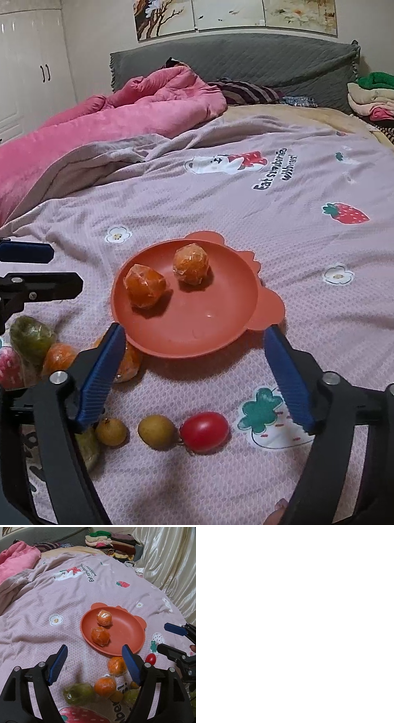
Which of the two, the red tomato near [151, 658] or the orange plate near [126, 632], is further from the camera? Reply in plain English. The orange plate.
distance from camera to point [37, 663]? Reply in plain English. 146 mm or so.
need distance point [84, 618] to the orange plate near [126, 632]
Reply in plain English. Roughly 111 mm in a straight line.
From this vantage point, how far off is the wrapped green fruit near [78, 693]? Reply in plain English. I'd say 113 mm.
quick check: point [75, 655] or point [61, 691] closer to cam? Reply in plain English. Going with point [61, 691].
